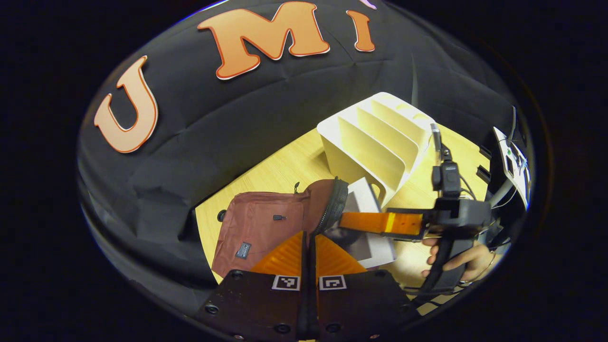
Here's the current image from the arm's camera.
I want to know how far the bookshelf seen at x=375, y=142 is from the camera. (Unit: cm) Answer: Estimated at 33.5 cm.
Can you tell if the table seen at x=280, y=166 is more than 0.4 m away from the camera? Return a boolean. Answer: True
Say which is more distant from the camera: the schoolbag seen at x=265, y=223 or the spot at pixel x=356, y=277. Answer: I think the schoolbag seen at x=265, y=223.
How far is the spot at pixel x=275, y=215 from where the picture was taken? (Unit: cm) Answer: 34.7 cm from the camera.
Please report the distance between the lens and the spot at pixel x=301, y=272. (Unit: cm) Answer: The depth is 7.5 cm.
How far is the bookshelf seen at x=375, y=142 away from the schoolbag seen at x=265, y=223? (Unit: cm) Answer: ~34.6 cm
